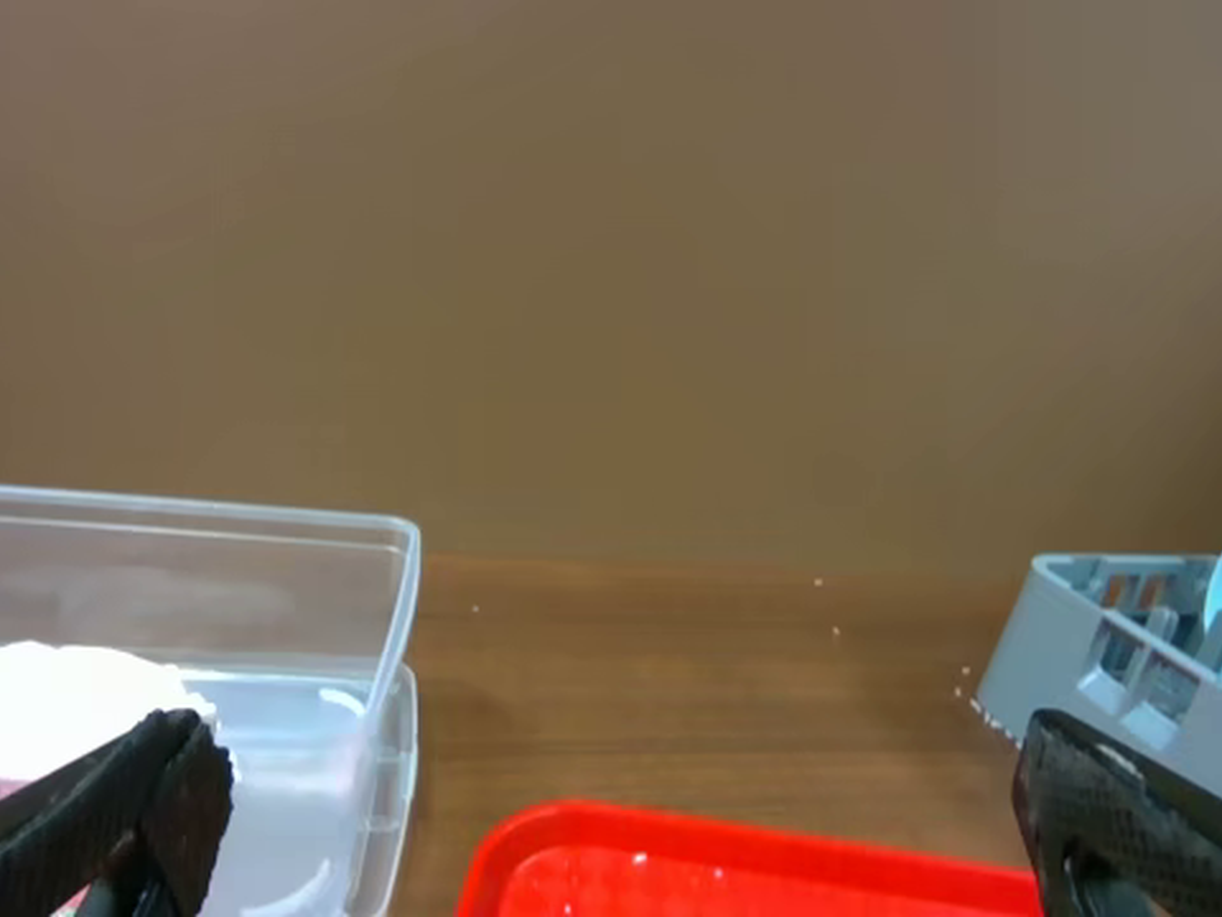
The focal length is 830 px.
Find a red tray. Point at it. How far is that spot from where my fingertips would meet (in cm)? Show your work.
Where the fingertips would meet: pixel (615, 753), depth: about 9.5 cm
Red tray: pixel (579, 857), depth: about 36.9 cm
Ahead = object depth - fingertip depth = 36.9 - 9.5 = 27.4 cm
Right of the fingertips: about -1.9 cm
Down from the fingertips: about 14.4 cm
Total distance = sqrt(ahead^2 + right^2 + down^2) = sqrt(27.4^2 + (-1.9)^2 + 14.4^2) = 31.0 cm
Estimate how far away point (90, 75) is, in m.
0.500
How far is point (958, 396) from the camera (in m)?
0.669
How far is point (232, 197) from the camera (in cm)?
53.6
